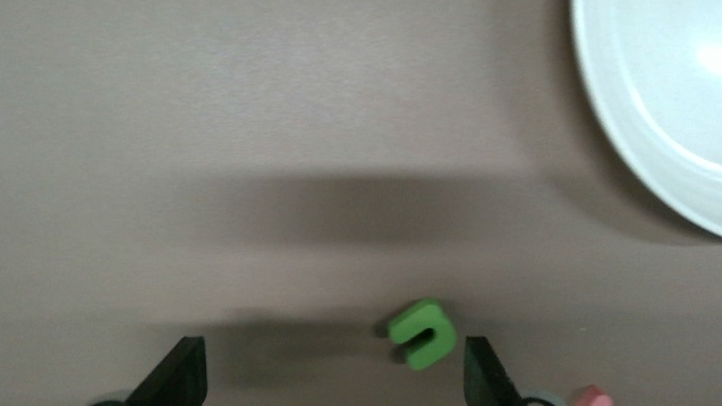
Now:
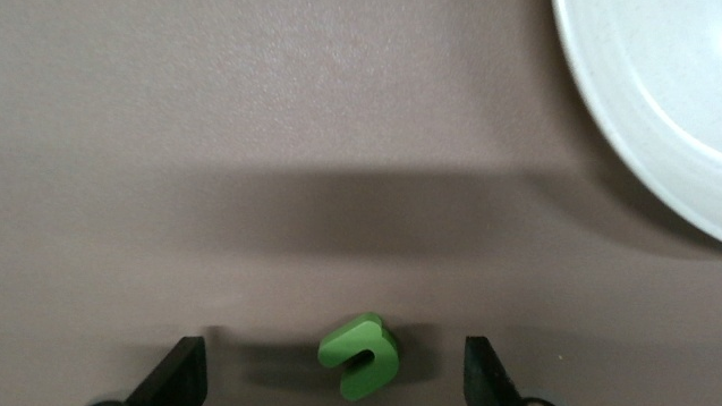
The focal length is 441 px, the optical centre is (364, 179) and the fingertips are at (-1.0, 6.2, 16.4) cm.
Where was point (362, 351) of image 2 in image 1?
[425, 329]
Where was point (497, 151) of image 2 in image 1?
[519, 156]
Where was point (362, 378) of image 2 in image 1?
[425, 351]
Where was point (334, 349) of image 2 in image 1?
[404, 329]
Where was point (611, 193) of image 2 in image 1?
[621, 192]
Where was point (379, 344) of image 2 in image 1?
[439, 323]
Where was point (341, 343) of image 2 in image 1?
[409, 323]
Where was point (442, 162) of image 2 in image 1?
[460, 163]
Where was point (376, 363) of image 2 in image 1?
[437, 339]
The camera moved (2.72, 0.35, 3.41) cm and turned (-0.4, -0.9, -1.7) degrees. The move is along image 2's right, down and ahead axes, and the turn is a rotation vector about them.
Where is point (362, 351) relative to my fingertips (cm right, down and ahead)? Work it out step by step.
In image 1: (425, 329)
Lens distortion: small
Without the rotation = (425, 329) rotated by (0.4, 0.9, 1.7) degrees = (427, 328)
Disparity in x = 427 - 362 = 65 px
Pixels from centre = 427 - 364 = 63 px
Depth = (focal length * move right - pixels from centre * move ahead) / disparity = (441 * 2.72 - 63 * 3.41) / 65 = (1199.52 - 214.83) / 65 = 984.69 / 65 = 15.1 cm
Right of the camera = (x - centre x) * depth / focal length = (362 - 364) * 15.1 / 441 = -0.1 cm
Down from the camera = (y - centre y) * depth / focal length = (351 - 179) * 15.1 / 441 = 5.9 cm
From the fingertips = (right, down, depth) - fingertips = (-0.1, 5.9, 15.1) - (-1.0, 6.2, 16.4) = (0.9, -0.3, -1.3) cm
If I closed now, would that point be between the fingertips? yes
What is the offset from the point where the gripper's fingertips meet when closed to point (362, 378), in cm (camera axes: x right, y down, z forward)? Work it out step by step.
In image 1: (425, 351)
Lens distortion: small
Without the rotation = (425, 351) rotated by (0.4, 0.9, 1.7) degrees = (427, 350)
Disparity in x = 427 - 362 = 65 px
Pixels from centre = 427 - 364 = 63 px
Depth = (focal length * move right - pixels from centre * move ahead) / disparity = (441 * 2.72 - 63 * 3.41) / 65 = (1199.52 - 214.83) / 65 = 984.69 / 65 = 15.1 cm
Right of the camera = (x - centre x) * depth / focal length = (362 - 364) * 15.1 / 441 = -0.1 cm
Down from the camera = (y - centre y) * depth / focal length = (378 - 179) * 15.1 / 441 = 6.8 cm
From the fingertips = (right, down, depth) - fingertips = (-0.1, 6.8, 15.1) - (-1.0, 6.2, 16.4) = (0.9, 0.6, -1.3) cm
If I closed now, would that point be between the fingertips? yes
